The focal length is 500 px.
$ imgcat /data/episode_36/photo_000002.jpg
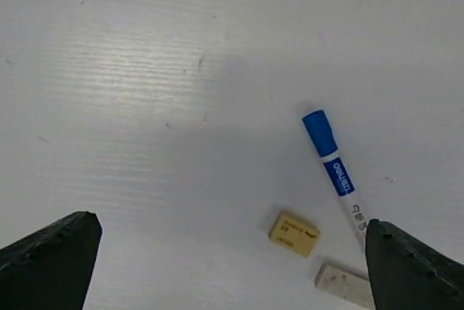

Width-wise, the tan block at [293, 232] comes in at 1.4 inches.
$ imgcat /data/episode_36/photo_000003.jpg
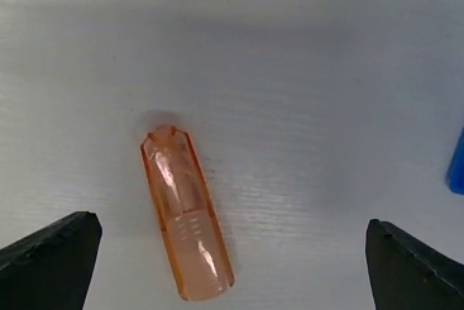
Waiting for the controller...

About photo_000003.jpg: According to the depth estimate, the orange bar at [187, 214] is 8.2 inches from the camera.
